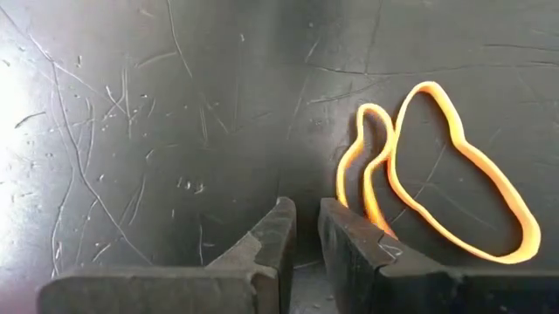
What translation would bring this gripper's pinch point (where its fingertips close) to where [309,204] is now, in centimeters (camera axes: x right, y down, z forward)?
(0.0, -0.3, -1.0)

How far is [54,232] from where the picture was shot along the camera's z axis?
0.105m

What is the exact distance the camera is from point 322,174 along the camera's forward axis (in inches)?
3.95

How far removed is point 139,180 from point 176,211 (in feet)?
0.060

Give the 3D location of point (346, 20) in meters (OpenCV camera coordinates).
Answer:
(0.024, -0.051, 0.103)

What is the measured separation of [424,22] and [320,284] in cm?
10.1

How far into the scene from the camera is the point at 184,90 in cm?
10.5

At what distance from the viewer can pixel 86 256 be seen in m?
0.103

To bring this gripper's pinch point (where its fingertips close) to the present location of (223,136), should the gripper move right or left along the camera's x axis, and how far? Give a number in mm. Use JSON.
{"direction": "left", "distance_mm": 32}

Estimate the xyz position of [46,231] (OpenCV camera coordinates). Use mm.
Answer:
(-88, 27, 105)

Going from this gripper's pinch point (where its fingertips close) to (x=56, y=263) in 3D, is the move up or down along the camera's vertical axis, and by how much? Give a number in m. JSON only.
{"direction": "down", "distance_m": 0.020}

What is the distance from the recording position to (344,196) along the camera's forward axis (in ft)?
0.324

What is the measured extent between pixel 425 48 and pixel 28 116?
0.151 metres

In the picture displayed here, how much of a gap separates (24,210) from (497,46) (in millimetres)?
184

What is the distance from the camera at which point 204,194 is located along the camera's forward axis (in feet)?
0.336

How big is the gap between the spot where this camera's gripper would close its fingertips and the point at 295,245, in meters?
0.018

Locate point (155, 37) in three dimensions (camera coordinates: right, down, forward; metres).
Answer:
(-0.048, -0.047, 0.107)

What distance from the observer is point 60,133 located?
0.107m

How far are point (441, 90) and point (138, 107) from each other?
110 mm

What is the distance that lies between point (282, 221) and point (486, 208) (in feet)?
0.236

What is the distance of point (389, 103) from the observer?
100mm

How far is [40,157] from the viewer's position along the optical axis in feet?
0.350
